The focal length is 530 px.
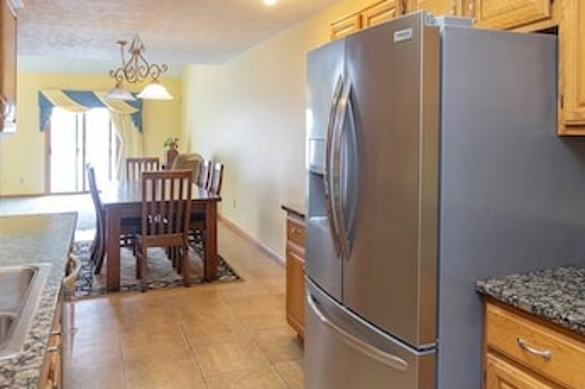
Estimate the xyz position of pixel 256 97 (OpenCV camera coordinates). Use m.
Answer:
(-0.41, -1.13, 6.08)

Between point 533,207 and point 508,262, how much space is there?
0.21 meters

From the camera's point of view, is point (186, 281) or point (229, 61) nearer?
point (186, 281)

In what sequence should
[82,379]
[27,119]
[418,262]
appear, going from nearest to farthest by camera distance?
[418,262] → [82,379] → [27,119]

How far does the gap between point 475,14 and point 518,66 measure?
45cm

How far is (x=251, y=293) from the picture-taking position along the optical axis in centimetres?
444

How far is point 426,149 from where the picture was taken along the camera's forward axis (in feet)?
5.17

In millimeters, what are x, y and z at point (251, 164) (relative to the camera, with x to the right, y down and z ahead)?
(-492, -362, 6395)

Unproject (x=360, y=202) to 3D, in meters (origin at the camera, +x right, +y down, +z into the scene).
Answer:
(0.24, 0.03, 1.84)

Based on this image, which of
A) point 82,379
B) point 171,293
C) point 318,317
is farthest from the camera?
point 171,293

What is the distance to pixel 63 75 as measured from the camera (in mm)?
9973

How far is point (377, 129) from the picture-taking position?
175 centimetres

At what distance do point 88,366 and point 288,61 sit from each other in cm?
321

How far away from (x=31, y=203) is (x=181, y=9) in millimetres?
6497

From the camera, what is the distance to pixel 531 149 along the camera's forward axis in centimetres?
171

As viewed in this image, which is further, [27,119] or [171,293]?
[27,119]

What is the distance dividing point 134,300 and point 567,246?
3.38m

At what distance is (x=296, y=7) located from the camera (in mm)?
4156

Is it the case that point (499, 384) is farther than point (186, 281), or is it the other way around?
point (186, 281)

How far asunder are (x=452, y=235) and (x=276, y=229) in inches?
158

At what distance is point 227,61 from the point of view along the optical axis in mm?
7191

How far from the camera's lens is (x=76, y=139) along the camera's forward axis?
411 inches

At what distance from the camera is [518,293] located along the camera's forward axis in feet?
5.02
